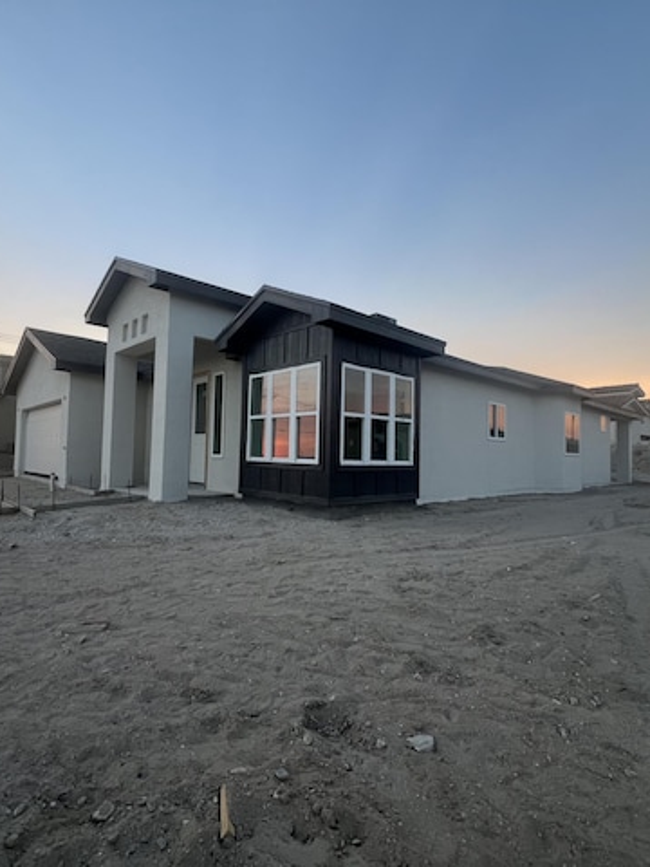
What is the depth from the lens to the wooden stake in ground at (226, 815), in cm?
163.5
